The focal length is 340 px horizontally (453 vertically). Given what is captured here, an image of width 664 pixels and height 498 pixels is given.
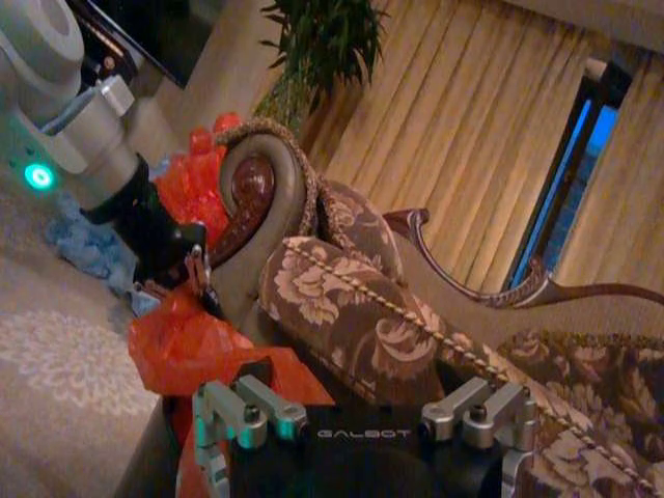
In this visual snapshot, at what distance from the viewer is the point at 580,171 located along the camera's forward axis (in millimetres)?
2341

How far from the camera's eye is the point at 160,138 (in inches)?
87.91

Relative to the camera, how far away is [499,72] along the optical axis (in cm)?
239.1

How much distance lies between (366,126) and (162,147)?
145.4 cm

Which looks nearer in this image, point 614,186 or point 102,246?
point 102,246

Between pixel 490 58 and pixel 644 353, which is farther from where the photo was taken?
pixel 490 58

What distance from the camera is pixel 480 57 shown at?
2.444 meters

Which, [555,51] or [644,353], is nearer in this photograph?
[644,353]

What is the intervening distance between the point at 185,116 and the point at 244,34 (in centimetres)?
62.7

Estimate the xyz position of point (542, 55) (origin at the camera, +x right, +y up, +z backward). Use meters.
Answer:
(1.456, 1.053, -2.341)

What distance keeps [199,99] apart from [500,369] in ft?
7.565

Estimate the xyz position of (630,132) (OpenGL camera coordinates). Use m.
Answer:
(1.922, 0.601, -2.169)

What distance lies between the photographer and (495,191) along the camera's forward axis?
2254 mm

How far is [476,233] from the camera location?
7.370ft

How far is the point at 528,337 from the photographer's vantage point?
4.303 feet

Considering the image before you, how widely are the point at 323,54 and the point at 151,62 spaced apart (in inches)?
41.16

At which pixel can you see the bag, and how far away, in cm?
[192, 343], 36.5 cm

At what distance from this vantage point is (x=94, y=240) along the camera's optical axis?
44.89 inches
